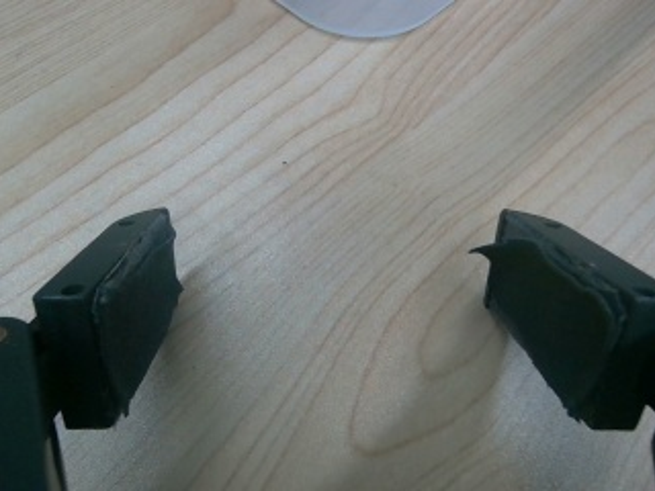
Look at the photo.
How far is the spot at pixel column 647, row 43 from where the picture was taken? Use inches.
5.8 inches
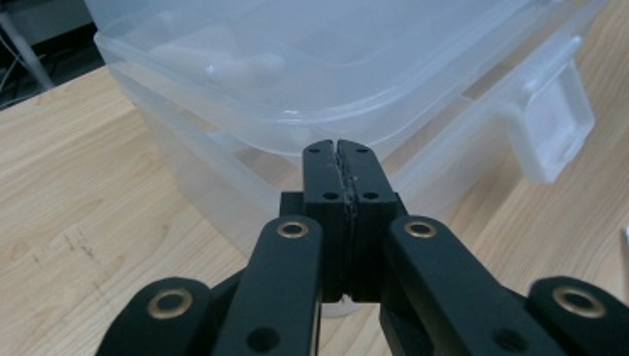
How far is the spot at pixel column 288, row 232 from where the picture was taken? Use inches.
3.1 inches
